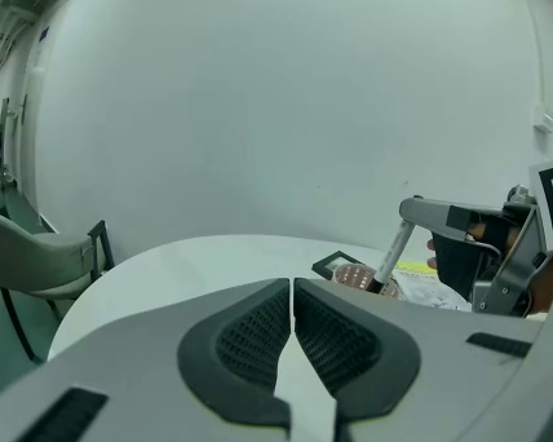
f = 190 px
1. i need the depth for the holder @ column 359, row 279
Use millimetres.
273 millimetres
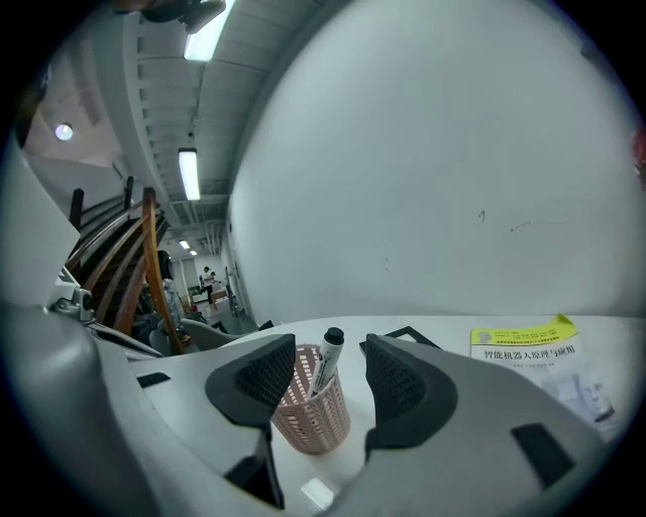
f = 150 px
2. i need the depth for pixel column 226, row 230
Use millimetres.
3543 millimetres
